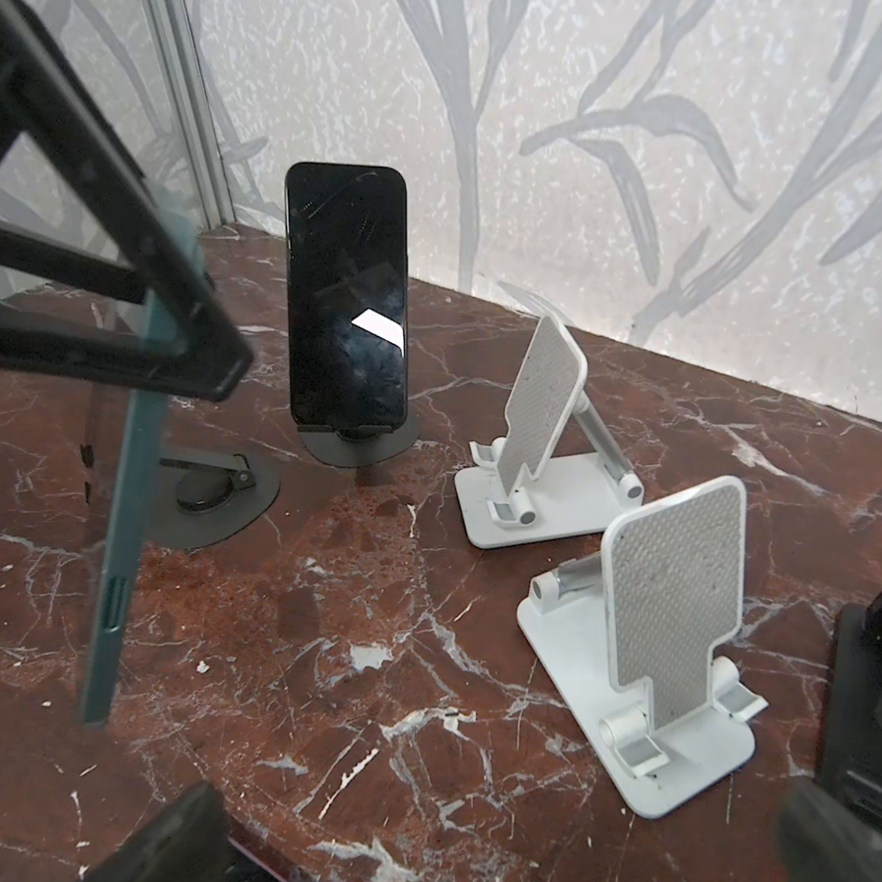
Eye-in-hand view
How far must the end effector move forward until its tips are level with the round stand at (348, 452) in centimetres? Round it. about 29 centimeters
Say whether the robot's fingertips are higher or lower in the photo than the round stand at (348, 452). lower
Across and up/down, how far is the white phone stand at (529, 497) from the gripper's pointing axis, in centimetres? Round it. 2 centimeters to the right and 6 centimeters down
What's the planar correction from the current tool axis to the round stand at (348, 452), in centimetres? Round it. 11 centimeters to the left and 6 centimeters down
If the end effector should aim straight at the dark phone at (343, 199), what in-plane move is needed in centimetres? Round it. 10 centimeters to the left and 9 centimeters up
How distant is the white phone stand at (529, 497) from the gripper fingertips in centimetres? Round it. about 23 centimeters
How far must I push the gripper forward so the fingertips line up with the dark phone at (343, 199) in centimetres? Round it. about 31 centimeters
